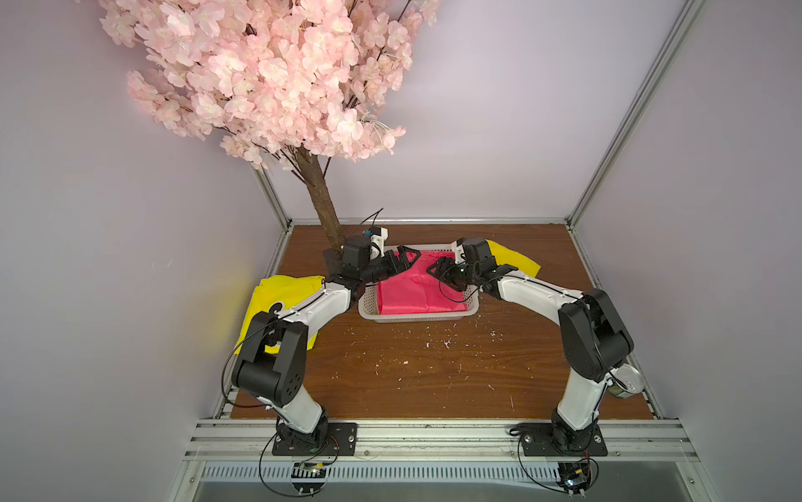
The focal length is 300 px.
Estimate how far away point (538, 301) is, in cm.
58.7
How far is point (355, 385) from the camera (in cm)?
84.3
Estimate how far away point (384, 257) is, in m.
0.809
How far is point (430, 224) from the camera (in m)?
1.229
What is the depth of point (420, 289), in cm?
92.7
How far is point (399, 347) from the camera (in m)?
0.903
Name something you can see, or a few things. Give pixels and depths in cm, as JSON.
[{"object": "pink cherry blossom tree", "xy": [315, 89], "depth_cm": 51.3}]
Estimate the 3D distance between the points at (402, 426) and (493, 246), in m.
0.676
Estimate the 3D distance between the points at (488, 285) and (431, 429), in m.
0.409
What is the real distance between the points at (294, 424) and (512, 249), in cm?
88.9
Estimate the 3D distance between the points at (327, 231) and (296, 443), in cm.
57.3
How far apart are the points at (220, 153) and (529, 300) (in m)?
0.788
